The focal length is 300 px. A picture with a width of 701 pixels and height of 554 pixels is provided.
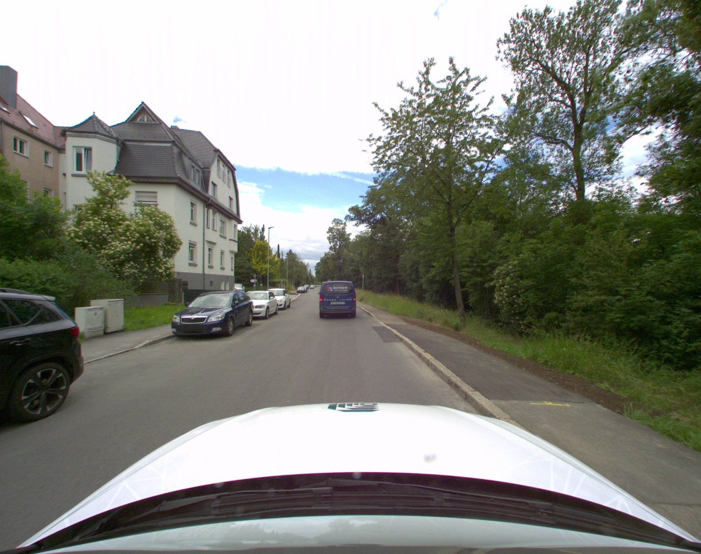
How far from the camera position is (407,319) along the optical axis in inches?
581

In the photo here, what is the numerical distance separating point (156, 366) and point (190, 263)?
21.0 meters

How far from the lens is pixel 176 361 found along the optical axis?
249 inches

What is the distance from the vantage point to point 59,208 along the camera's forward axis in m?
11.8

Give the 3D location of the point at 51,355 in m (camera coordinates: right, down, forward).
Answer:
(-3.91, 1.02, 3.91)

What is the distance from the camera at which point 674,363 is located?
32.1 feet

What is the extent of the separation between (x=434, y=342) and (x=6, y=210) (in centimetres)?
1444

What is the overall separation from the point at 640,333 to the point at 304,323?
12.5m

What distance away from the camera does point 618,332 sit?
37.6 feet

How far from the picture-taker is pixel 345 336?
30.6 feet

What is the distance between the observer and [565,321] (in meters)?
15.9

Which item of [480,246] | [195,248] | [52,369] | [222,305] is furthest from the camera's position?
[195,248]

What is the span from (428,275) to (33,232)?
23.8m

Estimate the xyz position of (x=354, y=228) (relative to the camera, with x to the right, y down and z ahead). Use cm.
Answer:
(60, -771, 4950)

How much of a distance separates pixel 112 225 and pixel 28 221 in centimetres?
631

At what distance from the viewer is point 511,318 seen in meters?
17.8

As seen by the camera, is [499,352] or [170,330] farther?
[170,330]

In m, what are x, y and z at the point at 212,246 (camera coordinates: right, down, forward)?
(-13.25, -2.89, 29.21)

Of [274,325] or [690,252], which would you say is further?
[274,325]

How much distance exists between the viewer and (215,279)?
2999 centimetres

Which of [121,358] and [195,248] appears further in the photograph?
[195,248]

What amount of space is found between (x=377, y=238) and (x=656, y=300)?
4274cm

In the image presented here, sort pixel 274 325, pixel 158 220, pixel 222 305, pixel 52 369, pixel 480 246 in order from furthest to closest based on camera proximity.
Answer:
1. pixel 480 246
2. pixel 158 220
3. pixel 274 325
4. pixel 222 305
5. pixel 52 369
